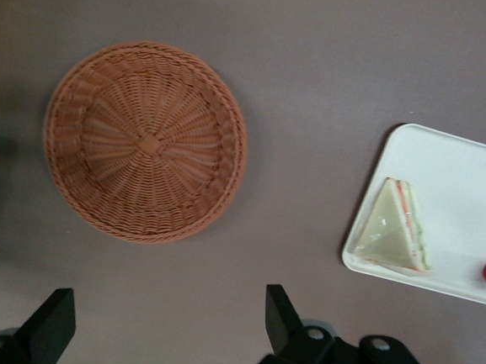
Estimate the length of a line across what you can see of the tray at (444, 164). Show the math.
Actual size: about 27.2 cm
Opposite edges: (412, 285), (450, 134)
Apparent size = sqrt((450 - 412)^2 + (285 - 134)^2) = 156 px
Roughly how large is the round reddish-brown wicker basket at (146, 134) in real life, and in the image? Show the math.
Actual size: about 29.1 cm
Opposite edges: (73, 69), (218, 214)
Apparent size = sqrt((218 - 73)^2 + (214 - 69)^2) = 205 px
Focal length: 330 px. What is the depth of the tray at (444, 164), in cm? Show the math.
Distance = focal length * actual size / apparent size = 330 * 27.2 / 156 = 57.5 cm
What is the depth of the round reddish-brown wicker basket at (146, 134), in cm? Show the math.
Distance = focal length * actual size / apparent size = 330 * 29.1 / 205 = 46.8 cm
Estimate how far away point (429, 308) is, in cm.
59.8
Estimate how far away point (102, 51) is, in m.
0.438
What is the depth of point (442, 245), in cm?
56.8
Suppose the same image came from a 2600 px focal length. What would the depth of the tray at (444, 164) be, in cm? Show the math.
Distance = focal length * actual size / apparent size = 2600 * 27.2 / 156 = 453.3 cm
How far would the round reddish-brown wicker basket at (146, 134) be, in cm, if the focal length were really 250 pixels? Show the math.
Distance = focal length * actual size / apparent size = 250 * 29.1 / 205 = 35.5 cm
